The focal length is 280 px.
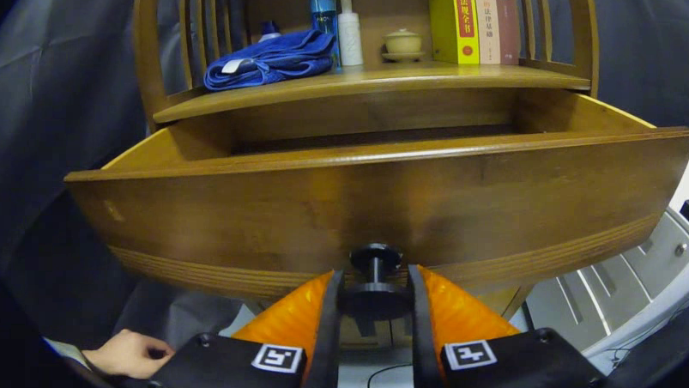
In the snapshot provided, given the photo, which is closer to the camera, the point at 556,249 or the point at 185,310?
the point at 556,249

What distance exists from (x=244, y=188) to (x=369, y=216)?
71 millimetres

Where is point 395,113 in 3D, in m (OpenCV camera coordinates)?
(0.083, -0.153, 0.444)

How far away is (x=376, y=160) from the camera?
0.440 ft

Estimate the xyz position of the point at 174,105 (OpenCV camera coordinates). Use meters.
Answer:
(-0.257, -0.139, 0.341)

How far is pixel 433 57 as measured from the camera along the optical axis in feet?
1.734

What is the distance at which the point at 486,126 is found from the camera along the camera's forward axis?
16.87 inches

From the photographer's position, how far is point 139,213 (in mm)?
176

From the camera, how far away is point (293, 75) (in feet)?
1.189

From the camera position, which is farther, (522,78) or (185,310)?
(185,310)

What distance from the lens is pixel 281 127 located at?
0.479 metres

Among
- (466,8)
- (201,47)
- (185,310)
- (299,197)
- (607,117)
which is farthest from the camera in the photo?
(185,310)

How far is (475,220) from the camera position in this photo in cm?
14.7

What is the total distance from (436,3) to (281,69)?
0.370 metres

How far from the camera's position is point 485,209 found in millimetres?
143

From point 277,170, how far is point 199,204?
6.4 cm

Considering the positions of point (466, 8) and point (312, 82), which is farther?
point (466, 8)

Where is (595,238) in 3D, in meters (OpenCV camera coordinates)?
(0.186, 0.046, 0.147)

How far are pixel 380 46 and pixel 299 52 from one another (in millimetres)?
282

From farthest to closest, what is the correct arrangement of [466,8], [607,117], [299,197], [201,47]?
[201,47] → [466,8] → [607,117] → [299,197]

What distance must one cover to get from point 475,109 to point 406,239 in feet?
1.240

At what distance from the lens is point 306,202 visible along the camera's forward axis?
14.9cm

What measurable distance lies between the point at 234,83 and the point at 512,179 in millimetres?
407
